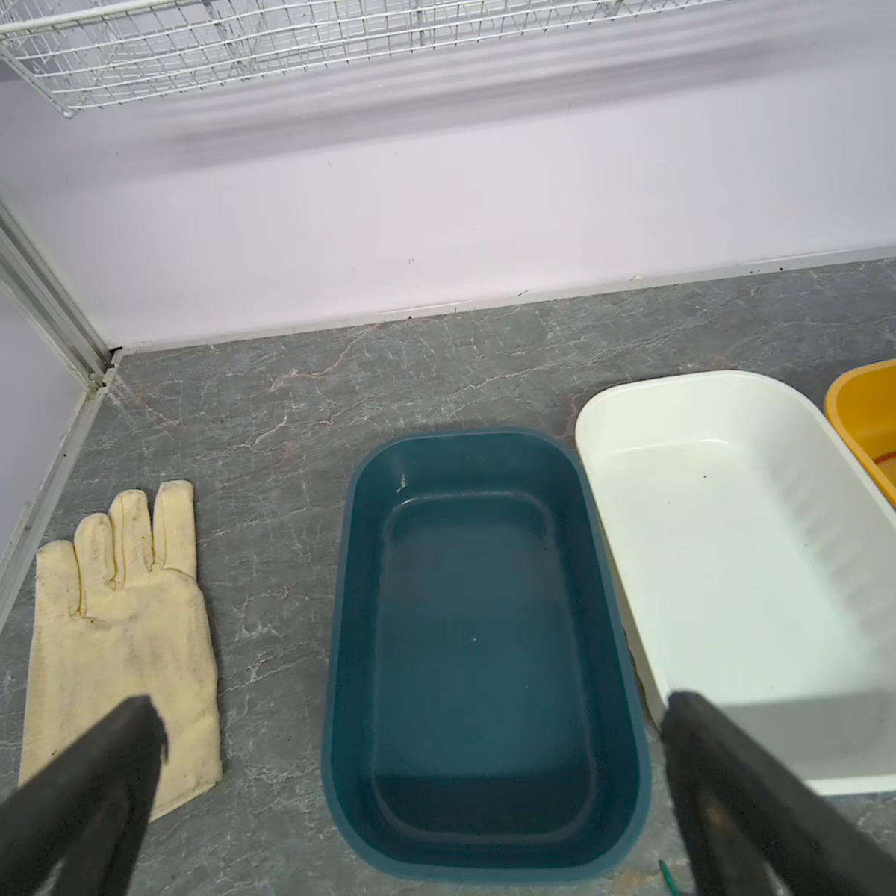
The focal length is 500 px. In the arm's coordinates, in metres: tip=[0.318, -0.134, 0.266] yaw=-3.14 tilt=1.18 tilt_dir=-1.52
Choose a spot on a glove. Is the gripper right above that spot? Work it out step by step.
Glove: pixel (120, 614)
Going straight down, the gripper lands at: (448, 844)
Gap right in the picture ≈ -0.244 m
Gap up in the picture ≈ 0.138 m
Picture right, in the arm's axes = (cos(yaw), sin(yaw)) = (cos(-3.14), sin(-3.14)) = (-1.000, -0.002)
Picture up, in the arm's axes = (-sin(yaw), cos(yaw)) = (0.002, -1.000)
Move = gap right * picture right + gap up * picture up = -0.244 * (-1.000, -0.002) + 0.138 * (0.002, -1.000) = (0.244, -0.138) m
Goal = tip + move = (0.318, -0.134) + (0.244, -0.138) = (0.562, -0.272) m
Distance to move = sqrt(0.244^2 + (-0.138)^2) = 0.280 m
Lined up (within 0.02 m)? 0.280 >= 0.02, so no
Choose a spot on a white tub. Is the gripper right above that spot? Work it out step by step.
White tub: pixel (792, 611)
Going straight down, the gripper lands at: (448, 844)
Gap right in the picture ≈ 0.233 m
Gap up in the picture ≈ 0.111 m
Picture right, in the arm's axes = (cos(yaw), sin(yaw)) = (cos(-3.14), sin(-3.14)) = (-1.000, -0.002)
Picture up, in the arm's axes = (-sin(yaw), cos(yaw)) = (0.002, -1.000)
Move = gap right * picture right + gap up * picture up = 0.233 * (-1.000, -0.002) + 0.111 * (0.002, -1.000) = (-0.233, -0.111) m
Goal = tip + move = (0.318, -0.134) + (-0.233, -0.111) = (0.085, -0.245) m
Distance to move = sqrt((-0.233)^2 + (-0.111)^2) = 0.258 m
Lined up (within 0.02 m)? 0.258 >= 0.02, so no
